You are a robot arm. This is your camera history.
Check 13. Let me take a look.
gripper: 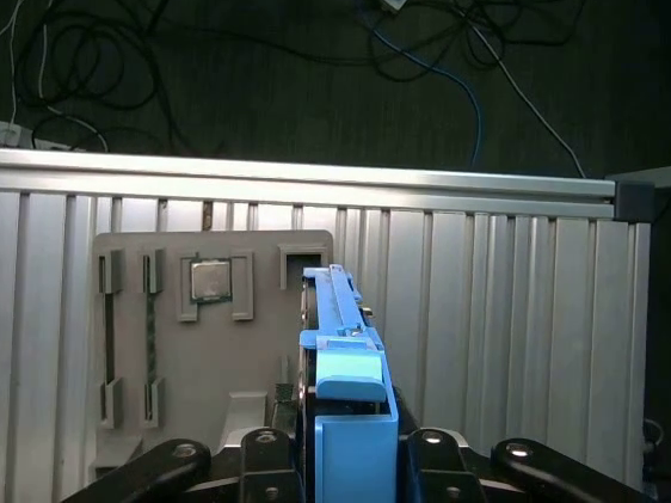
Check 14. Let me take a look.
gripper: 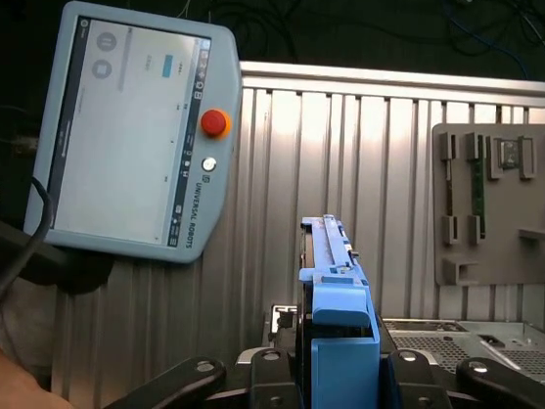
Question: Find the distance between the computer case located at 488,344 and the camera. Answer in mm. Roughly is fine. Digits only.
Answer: 428

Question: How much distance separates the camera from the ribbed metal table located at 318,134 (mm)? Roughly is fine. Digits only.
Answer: 515

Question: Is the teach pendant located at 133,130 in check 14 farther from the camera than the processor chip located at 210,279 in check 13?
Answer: Yes

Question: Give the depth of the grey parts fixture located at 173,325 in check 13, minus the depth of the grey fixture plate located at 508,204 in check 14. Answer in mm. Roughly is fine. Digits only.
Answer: -115

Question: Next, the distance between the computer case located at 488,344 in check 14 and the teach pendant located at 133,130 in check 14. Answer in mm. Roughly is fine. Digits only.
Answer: 483

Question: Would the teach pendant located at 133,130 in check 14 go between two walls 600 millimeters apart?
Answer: Yes

